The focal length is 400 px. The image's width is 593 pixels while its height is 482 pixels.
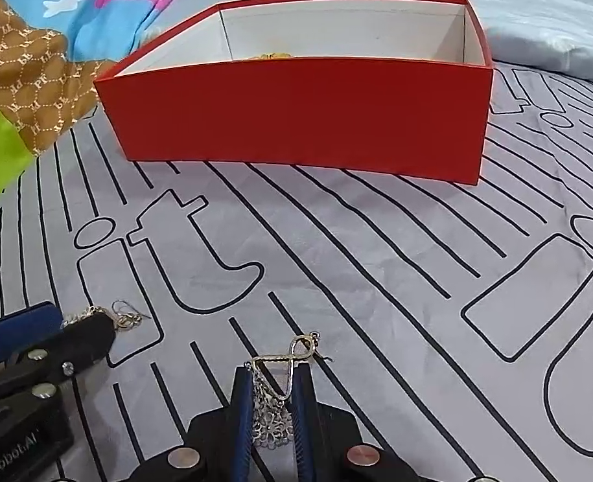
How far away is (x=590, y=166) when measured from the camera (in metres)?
0.198

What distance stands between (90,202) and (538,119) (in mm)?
309

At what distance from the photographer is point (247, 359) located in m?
0.145

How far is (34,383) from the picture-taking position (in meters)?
0.093

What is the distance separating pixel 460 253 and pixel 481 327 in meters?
0.037

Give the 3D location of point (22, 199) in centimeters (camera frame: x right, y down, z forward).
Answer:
(-20.7, -3.7, 25.4)

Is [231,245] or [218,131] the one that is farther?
[218,131]

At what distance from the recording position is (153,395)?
13.8 centimetres

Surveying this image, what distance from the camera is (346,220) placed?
0.618ft

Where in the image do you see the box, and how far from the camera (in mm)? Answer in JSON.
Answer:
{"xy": [303, 117], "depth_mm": 200}

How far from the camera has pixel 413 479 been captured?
6.7cm

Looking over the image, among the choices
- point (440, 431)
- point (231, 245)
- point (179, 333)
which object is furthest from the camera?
point (231, 245)

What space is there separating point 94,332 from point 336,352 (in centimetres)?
9.6

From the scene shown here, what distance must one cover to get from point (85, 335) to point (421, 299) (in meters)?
0.133

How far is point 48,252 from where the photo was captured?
20.7cm

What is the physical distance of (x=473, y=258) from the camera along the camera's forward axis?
0.534 ft

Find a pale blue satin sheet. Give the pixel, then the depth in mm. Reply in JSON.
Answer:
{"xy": [563, 8], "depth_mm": 385}

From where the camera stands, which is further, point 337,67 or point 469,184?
point 469,184

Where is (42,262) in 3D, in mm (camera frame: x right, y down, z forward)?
(-147, 10, 201)
